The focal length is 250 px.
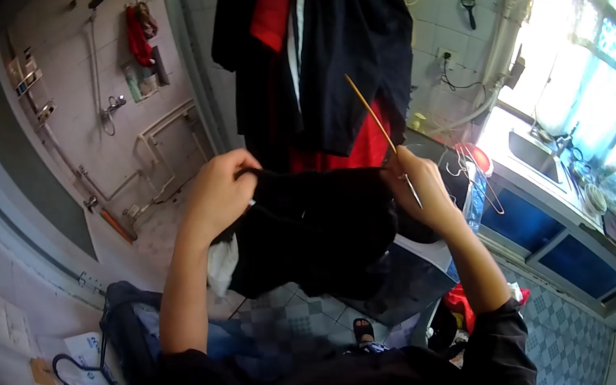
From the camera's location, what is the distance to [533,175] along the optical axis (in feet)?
3.126

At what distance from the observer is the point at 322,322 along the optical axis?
4.152 feet

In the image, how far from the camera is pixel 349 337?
1190 mm

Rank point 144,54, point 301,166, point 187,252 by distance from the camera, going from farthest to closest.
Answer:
point 144,54 → point 301,166 → point 187,252

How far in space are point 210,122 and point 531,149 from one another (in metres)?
1.656

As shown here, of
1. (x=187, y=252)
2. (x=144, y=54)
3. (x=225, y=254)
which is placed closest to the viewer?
(x=187, y=252)

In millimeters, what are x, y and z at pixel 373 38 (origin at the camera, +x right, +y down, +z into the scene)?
(114, -279, 375)

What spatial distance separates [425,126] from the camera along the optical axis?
3.463 feet

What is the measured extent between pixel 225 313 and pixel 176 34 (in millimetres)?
1444

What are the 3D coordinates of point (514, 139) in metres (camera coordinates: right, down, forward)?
(1.224, -0.332, 1.081)

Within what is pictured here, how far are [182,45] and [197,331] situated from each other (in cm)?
56.7

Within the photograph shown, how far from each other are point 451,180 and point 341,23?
0.659 meters

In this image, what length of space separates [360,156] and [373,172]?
0.605ft

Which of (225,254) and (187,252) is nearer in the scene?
(187,252)

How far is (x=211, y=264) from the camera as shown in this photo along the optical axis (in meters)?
0.325

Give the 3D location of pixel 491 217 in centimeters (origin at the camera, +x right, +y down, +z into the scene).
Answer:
(115.0, 15.4, 124.9)

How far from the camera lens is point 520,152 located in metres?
1.028

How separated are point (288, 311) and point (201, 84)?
4.004 ft

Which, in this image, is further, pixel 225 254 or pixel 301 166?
pixel 301 166

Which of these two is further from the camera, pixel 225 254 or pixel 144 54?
pixel 144 54

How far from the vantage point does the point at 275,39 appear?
302 millimetres

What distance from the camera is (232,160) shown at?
276 mm

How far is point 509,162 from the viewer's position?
1006 millimetres
